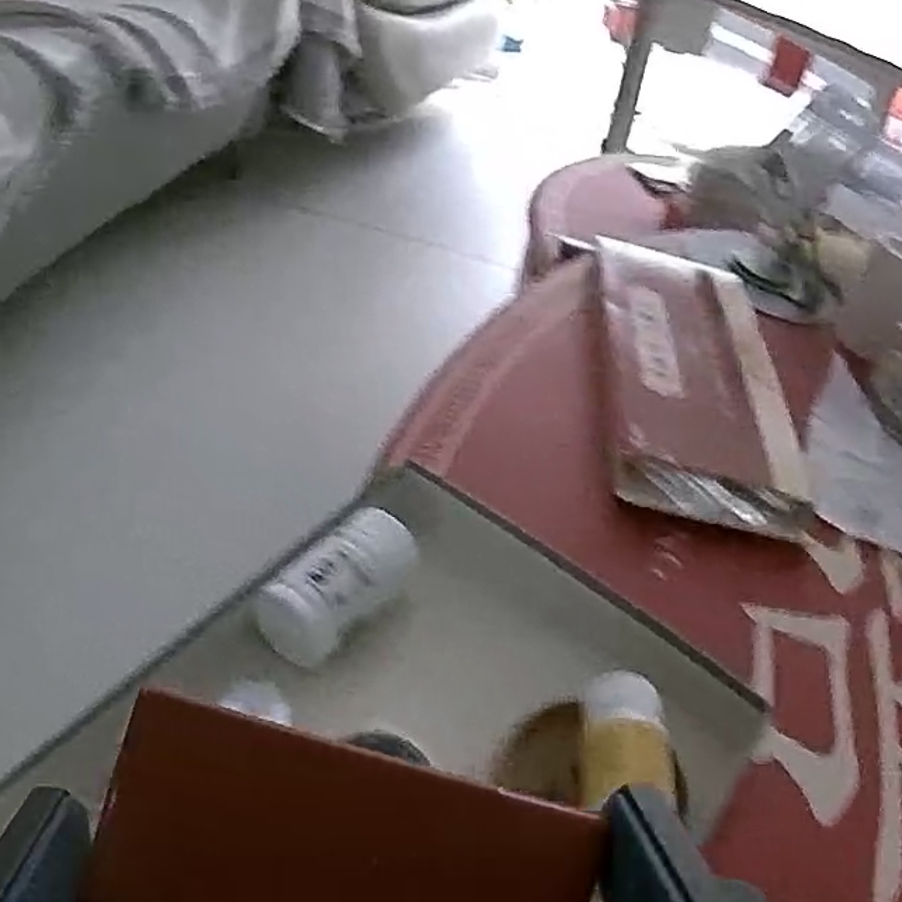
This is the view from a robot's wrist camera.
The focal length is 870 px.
Query: Which is further off, the white tray at (505,590) or the yellow bottle at (624,745)?
Result: the white tray
Query: Estimate the distance from the camera to the white bottle at (336,590). Measure in inches. A rough figure will do. Say it as you would aloud.
Result: fourteen inches
Query: Please tell me how long the white bottle at (336,590) is. Measure in inches. A rough figure will do. Say it as you would aloud.
Result: three inches
